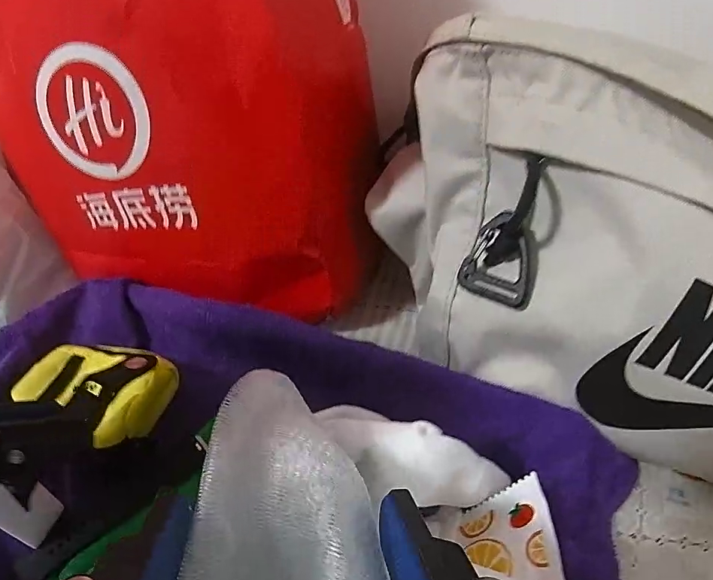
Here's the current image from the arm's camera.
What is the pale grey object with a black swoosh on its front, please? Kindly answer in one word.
Bag
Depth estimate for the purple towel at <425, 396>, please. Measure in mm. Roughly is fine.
207 mm
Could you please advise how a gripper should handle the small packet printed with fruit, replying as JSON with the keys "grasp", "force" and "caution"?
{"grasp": "pinch it by an edge", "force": "gentle", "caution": "avoid squeezing the middle or tearing the packet"}
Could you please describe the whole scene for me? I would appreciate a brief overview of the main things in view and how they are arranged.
A red bag with a white "Hi" logo and Chinese characters stands at the back left, beside a pale grey Nike bag on the right. In front of them lies a purple cloth with a yellow and black object, a white item and a small fruit-print packet on or near it. A translucent, textured sheet stands up between the blue and black gripper fingers.
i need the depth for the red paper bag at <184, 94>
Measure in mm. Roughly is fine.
190 mm
